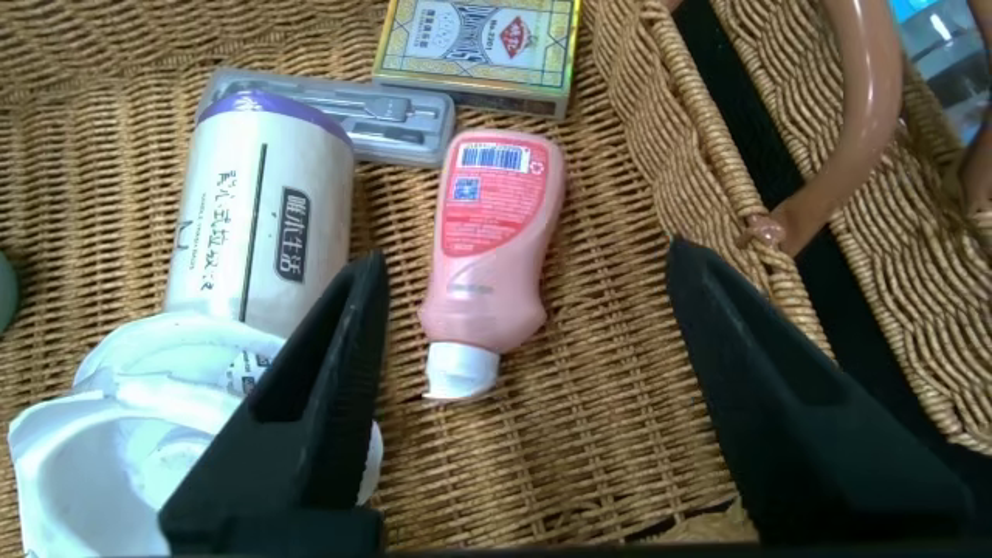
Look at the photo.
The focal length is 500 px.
The pink bottle near [501, 192] — how long is it in metres?

close to 0.110 m

Give me the width of the pink bottle near [501, 192], please. [metres]

My estimate is 0.044 m.

Compare the depth of the white container near [109, 444] and the pink bottle near [501, 192]; which is closer to the camera?

The white container, I think.

